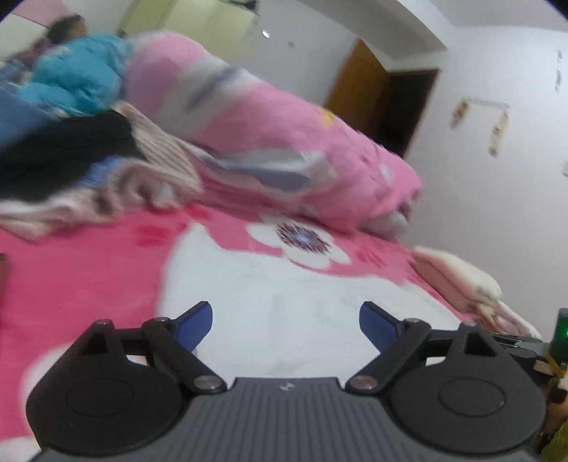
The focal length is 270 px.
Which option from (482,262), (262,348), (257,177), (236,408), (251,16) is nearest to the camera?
(236,408)

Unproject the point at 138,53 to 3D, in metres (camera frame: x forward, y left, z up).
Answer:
(0.521, 0.418, 0.540)

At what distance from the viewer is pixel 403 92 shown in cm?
226.9

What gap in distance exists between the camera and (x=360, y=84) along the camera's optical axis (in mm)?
2293

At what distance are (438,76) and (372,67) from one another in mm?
721

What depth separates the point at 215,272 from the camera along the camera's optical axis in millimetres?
282

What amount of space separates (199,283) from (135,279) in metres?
0.066

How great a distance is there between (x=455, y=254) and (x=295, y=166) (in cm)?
151.6

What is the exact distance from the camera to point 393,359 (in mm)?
70

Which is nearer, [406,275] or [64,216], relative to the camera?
[64,216]

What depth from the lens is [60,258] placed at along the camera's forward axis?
0.195 metres

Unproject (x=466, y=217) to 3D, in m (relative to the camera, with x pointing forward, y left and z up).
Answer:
(1.501, -1.237, 0.172)

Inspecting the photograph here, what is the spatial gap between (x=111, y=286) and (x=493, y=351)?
0.274 m

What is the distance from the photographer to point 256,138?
505mm

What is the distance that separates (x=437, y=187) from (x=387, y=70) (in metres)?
1.713

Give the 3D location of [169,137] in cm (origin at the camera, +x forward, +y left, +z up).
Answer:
(46.6, 23.4, 21.2)

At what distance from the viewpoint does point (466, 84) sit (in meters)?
1.540

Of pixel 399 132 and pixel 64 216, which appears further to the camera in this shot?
pixel 399 132

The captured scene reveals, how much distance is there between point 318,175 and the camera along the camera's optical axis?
61.6 cm

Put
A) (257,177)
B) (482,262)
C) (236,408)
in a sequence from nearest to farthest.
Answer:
(236,408)
(257,177)
(482,262)

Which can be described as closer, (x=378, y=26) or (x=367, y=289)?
(x=367, y=289)

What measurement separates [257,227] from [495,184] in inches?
66.05

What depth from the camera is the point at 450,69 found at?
1.693 meters
